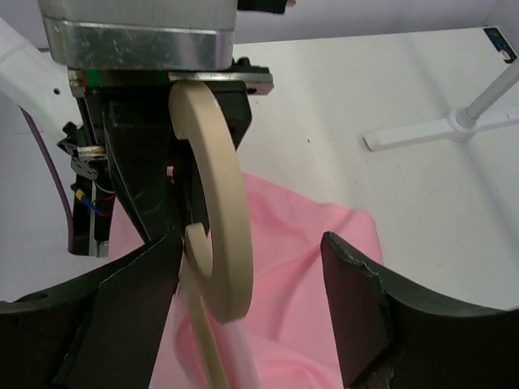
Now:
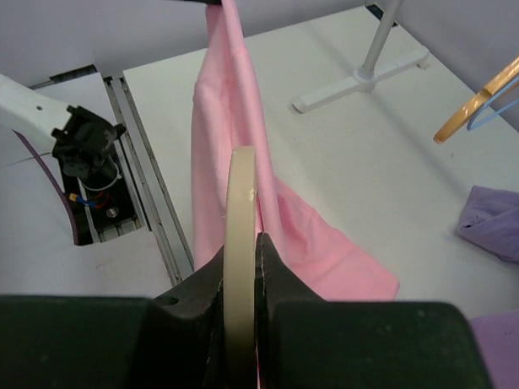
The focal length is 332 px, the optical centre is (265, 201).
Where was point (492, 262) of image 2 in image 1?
out of view
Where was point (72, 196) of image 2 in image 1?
[78, 192]
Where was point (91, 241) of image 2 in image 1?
[86, 253]
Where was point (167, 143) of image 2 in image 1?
hidden
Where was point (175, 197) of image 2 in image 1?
hidden
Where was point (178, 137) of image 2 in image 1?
hidden
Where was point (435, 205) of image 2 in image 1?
hidden
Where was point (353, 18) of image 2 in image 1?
[464, 42]
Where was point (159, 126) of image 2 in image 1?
hidden
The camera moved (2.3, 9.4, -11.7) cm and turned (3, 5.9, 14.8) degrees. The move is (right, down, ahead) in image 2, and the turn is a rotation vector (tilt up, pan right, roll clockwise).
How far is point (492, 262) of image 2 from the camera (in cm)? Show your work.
In image 1: out of view, so can't triangulate
Depth ≈ 53.5 cm
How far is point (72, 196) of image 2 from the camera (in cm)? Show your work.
In image 1: (78, 192)
Lens distortion: small
With the camera's turn undone = (78, 192) rotated by (-3, -5.9, -14.8) degrees = (36, 265)
Disparity in y = 265 - 196 = 69 px
Pixels from centre = 265 - 201 = 64 px
Depth = (focal length × move down - pixels from centre × move ahead) / disparity = (332 × 9.4 - 64 × (-11.7)) / 69 = (3120.8 - (-748.8)) / 69 = 3869.6 / 69 = 56.1 cm
